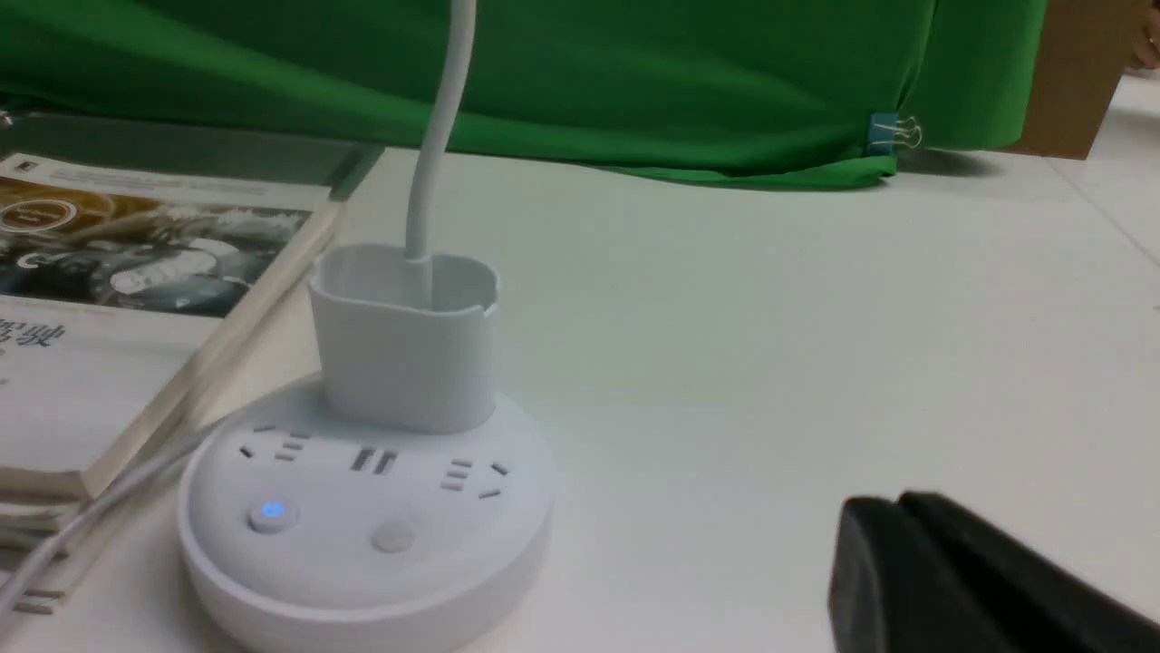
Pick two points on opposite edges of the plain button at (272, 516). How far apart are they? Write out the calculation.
True size ≈ 1.6 cm
Endpoints: (248, 516), (297, 516)
Size in pixels = 297 - 248 = 49 px
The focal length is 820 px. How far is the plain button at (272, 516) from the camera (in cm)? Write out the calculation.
Depth = focal length × true size / size in pixels = 820 × 1.6 / 49 = 26.8 cm
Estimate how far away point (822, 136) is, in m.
0.656
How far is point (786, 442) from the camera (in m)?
0.387
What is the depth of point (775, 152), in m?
0.657
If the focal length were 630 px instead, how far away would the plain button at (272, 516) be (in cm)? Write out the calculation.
Depth = focal length × true size / size in pixels = 630 × 1.6 / 49 = 20.6 cm
